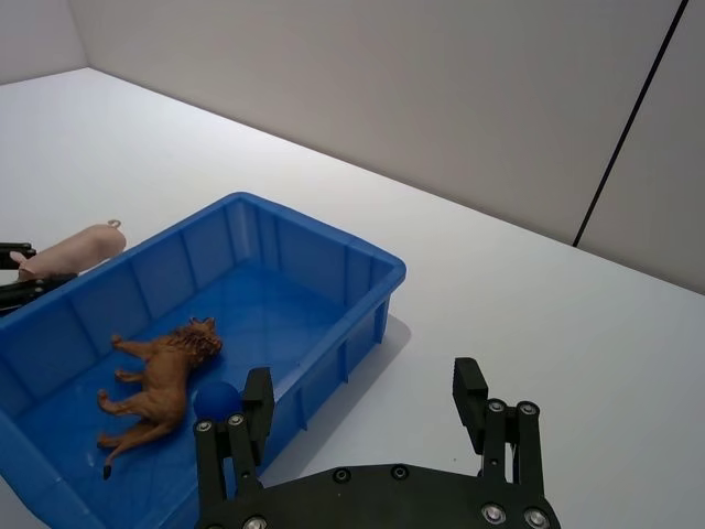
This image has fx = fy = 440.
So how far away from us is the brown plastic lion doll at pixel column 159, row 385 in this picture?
about 27.9 cm

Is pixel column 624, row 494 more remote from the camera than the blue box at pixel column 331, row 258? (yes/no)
no

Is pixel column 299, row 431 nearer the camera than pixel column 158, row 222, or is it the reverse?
pixel column 299, row 431

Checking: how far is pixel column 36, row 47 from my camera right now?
about 77.2 cm

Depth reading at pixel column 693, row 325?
about 37.2 cm

